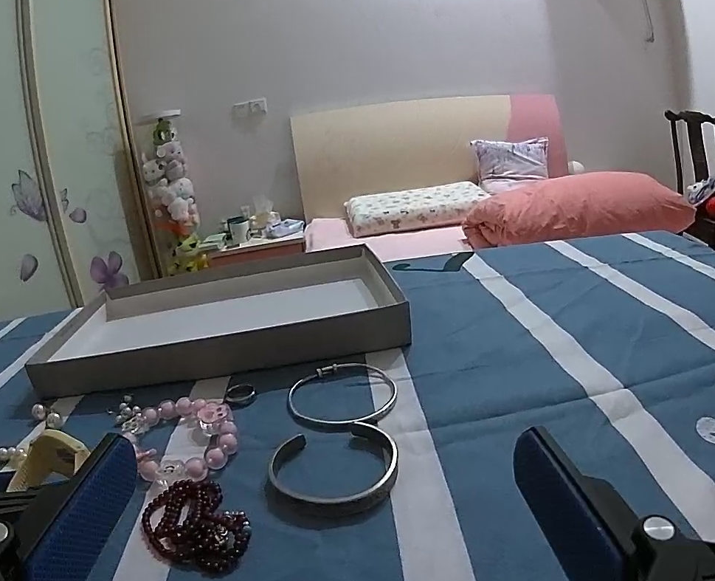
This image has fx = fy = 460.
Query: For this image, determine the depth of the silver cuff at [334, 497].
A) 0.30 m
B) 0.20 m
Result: B)
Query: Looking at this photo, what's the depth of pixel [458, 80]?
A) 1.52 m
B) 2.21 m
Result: B)
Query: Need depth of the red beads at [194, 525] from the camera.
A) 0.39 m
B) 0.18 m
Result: B)
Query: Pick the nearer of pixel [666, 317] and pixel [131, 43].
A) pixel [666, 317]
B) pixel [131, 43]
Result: A)
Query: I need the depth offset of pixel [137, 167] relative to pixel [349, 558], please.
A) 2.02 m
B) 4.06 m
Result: A)
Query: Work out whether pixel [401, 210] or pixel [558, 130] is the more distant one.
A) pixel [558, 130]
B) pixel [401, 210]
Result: A)
